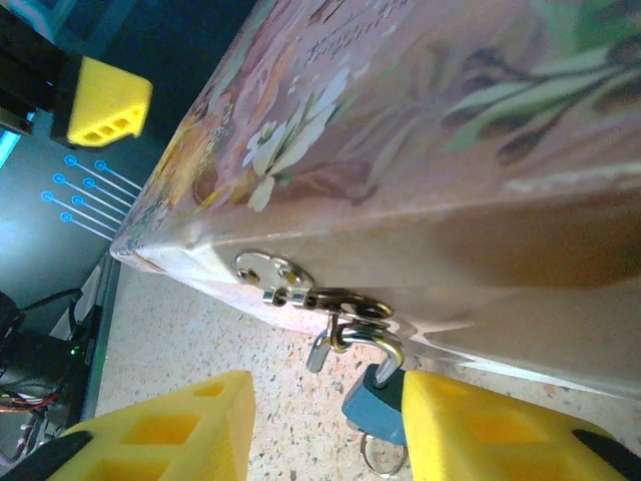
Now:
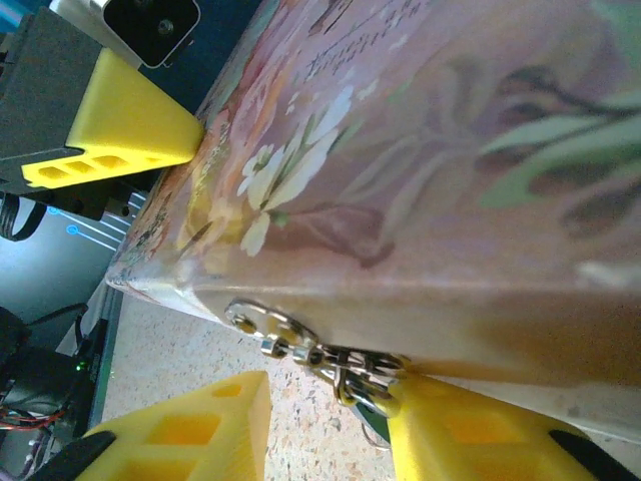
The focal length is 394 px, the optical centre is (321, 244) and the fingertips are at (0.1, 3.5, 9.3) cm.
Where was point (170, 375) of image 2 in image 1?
[169, 354]
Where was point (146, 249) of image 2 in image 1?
[153, 220]
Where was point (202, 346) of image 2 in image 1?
[202, 325]
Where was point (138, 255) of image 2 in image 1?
[144, 226]
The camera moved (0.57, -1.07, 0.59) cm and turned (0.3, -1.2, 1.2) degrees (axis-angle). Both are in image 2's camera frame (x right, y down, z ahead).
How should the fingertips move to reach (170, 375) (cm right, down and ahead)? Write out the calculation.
Match in image 1: (169, 354)
Lens distortion: small
Corrected for the turn = (169, 354) rotated by (-0.3, 1.2, -1.2) degrees = (181, 358)
Shift in y = 358 - 375 = -17 px
Pixels from centre = 358 - 244 = 114 px
Depth = (focal length * move down - pixels from centre * move ahead) / shift = (394 * (-1.07) - 114 * 0.59) / (-17) = (-421.58 - 67.26) / (-17) = -488.84 / (-17) = 28.8 cm
Right of the camera ~ -11.2 cm
Down from the camera ~ 9.6 cm
Offset = (right, down, depth) - fingertips = (-11.2, 9.6, 28.8) - (0.1, 3.5, 9.3) = (-11.3, 6.1, 19.5) cm
Between the fingers? no
